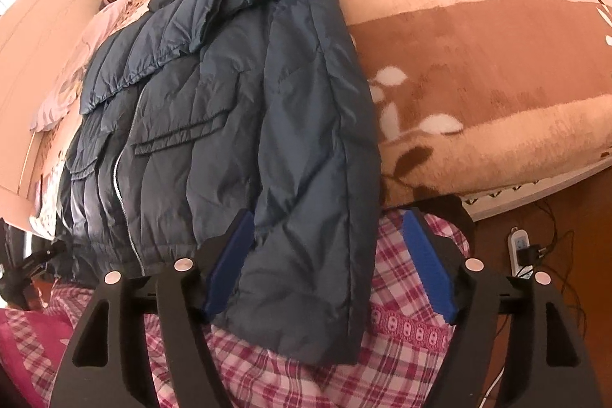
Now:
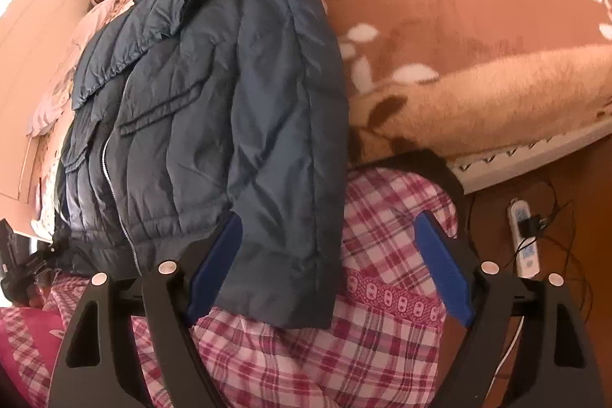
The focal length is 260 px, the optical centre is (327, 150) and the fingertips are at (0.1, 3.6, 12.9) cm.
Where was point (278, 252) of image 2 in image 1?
[310, 295]
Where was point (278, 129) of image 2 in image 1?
[311, 177]
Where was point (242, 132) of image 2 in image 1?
[272, 174]
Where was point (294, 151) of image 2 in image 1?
[329, 204]
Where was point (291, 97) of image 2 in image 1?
[325, 147]
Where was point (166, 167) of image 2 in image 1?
[185, 196]
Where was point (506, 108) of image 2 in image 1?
[522, 160]
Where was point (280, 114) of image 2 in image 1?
[313, 163]
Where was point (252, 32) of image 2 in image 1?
[280, 66]
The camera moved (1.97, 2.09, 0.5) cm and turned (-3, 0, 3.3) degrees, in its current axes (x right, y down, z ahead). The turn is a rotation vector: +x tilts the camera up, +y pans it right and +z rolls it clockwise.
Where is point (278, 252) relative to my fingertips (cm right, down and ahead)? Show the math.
Same point in image 1: (310, 295)
Lens distortion: large, but it mostly cancels out here
With the camera's turn undone = (310, 295) rotated by (3, 0, -3.3) degrees = (318, 278)
Parallax in x = 318 − 278 = 40 px
Pixels from centre = 318 − 327 = -9 px
Depth = (focal length × move right − pixels from centre × move ahead) / parallax = (260 × 1.97 − (-9) × 0.5) / 40 = (512.2 − (-4.5)) / 40 = 516.7 / 40 = 12.9 cm
Right of the camera ≈ -2.6 cm
Down from the camera ≈ 5.4 cm
Offset = (right, down, depth) − fingertips = (-2.6, 5.4, 12.9) − (0.1, 3.6, 12.9) = (-2.7, 1.8, 0.0) cm
Between the fingers? maybe
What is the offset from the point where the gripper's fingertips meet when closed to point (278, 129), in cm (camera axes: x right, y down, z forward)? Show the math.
Same point in image 1: (311, 177)
Lens distortion: small
With the camera's turn undone = (311, 177) rotated by (3, 0, -3.3) degrees = (312, 164)
Parallax in y = 164 − 129 = 35 px
Pixels from centre = 164 − 150 = 14 px
Depth = (focal length × move down − pixels from centre × move ahead) / parallax = (260 × 2.09 − 14 × 0.5) / 35 = (543.4 − 7) / 35 = 536.4 / 35 = 15.3 cm
Right of the camera = (x − centre x) × depth / focal length = (278 − 327) × 15.3 / 260 = -2.9 cm
Down from the camera = (y − centre y) × depth / focal length = (129 − 150) × 15.3 / 260 = -1.2 cm
Offset = (right, down, depth) − fingertips = (-2.9, -1.2, 15.3) − (0.1, 3.6, 12.9) = (-3.0, -4.8, 2.4) cm
Between the fingers? no
